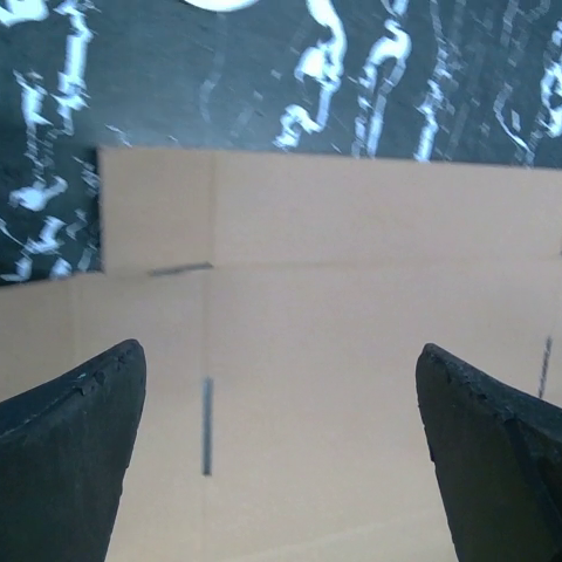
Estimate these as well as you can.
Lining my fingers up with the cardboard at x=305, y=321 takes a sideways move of 1.2cm right.
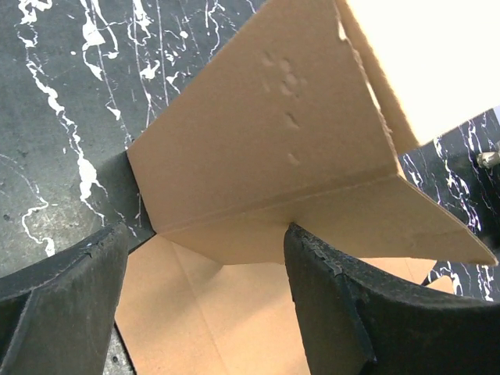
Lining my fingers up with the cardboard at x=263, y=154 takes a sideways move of 2.3cm right.
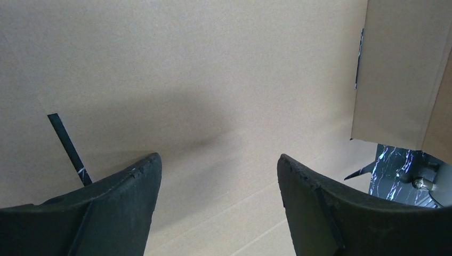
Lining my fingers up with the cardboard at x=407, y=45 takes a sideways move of 16.6cm right.
